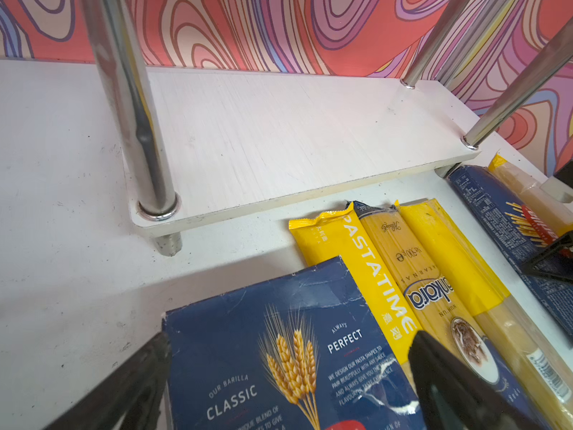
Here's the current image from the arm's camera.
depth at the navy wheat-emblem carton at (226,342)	6 in
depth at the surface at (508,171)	16 in
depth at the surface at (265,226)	11 in
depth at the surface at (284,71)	21 in
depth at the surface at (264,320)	6 in
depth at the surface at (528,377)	9 in
